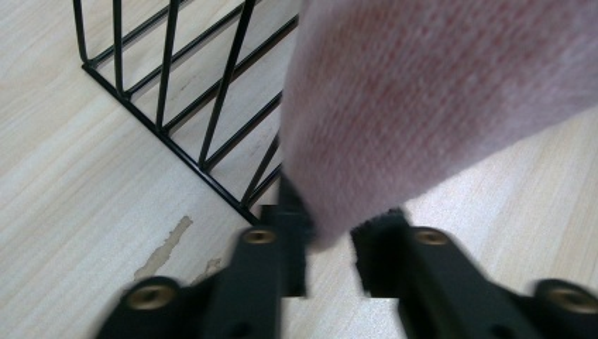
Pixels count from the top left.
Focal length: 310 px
How far does the camera sit from the spot at pixel (155, 253)?
15.9 centimeters

How far does the camera sit from the cloth at (423, 92)?
6.0 centimeters

How far does the camera sit from the spot at pixel (368, 48)?
6.2 centimeters

How far does the camera sit from the spot at pixel (495, 67)?
5.2 centimeters

How far does the camera sit from the spot at pixel (432, 153)?
6.4 centimeters

How far does the camera sit from the spot at pixel (112, 96)?
18.2 centimeters

